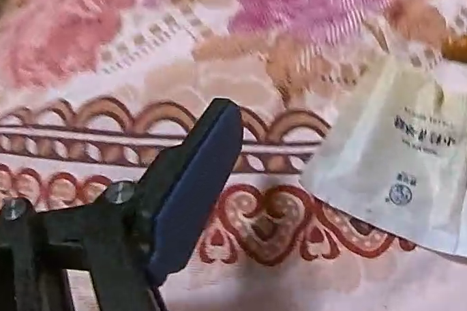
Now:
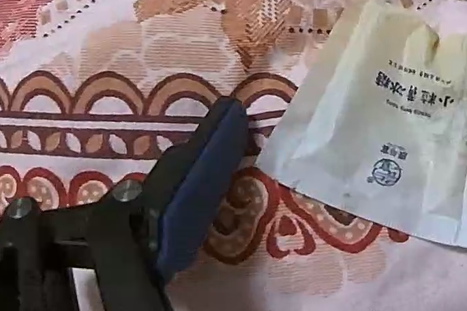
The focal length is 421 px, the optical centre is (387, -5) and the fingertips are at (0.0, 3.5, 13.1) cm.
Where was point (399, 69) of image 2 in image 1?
[412, 115]
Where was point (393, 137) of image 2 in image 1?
[406, 167]
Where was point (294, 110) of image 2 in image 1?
[328, 142]
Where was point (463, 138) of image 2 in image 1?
[462, 171]
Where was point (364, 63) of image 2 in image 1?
[384, 108]
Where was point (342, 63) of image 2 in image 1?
[367, 108]
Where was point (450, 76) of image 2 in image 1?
[454, 122]
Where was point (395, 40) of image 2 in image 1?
[409, 92]
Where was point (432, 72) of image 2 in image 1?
[439, 118]
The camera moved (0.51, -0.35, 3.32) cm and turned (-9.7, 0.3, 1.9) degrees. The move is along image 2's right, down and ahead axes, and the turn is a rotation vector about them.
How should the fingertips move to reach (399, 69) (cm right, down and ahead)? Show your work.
In image 1: (412, 115)
Lens distortion: too large to triangulate
Estimated depth ≈ 12.1 cm
Right of the camera = (x - centre x) · depth / focal length = (399 - 387) · 12.1 / 421 = 0.3 cm
Down from the camera = (y - centre y) · depth / focal length = (69 - (-5)) · 12.1 / 421 = 2.1 cm
Offset = (right, down, depth) - fingertips = (0.3, 2.1, 12.1) - (0.0, 3.5, 13.1) = (0.3, -1.4, -1.0) cm
Between the fingers? maybe
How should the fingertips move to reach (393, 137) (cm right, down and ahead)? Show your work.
In image 1: (406, 167)
Lens distortion: too large to triangulate
Estimated depth ≈ 11.1 cm
Right of the camera ≈ 0.2 cm
Down from the camera ≈ 3.9 cm
Offset = (right, down, depth) - fingertips = (0.2, 3.9, 11.1) - (0.0, 3.5, 13.1) = (0.2, 0.4, -2.0) cm
Between the fingers? yes
